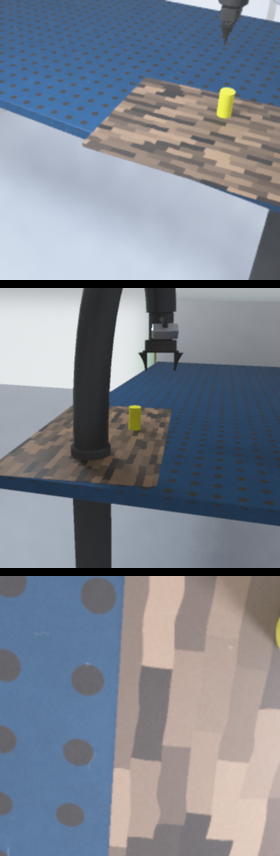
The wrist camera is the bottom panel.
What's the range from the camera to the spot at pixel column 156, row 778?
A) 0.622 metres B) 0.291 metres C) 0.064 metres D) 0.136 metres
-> B) 0.291 metres
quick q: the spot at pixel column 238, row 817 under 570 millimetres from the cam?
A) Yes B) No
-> A) Yes
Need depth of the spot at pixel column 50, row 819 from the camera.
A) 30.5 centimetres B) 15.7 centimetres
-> A) 30.5 centimetres
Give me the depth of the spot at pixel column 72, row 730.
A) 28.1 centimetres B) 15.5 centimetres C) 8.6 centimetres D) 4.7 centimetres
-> A) 28.1 centimetres
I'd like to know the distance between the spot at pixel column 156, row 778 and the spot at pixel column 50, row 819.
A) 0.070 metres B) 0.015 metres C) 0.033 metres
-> A) 0.070 metres
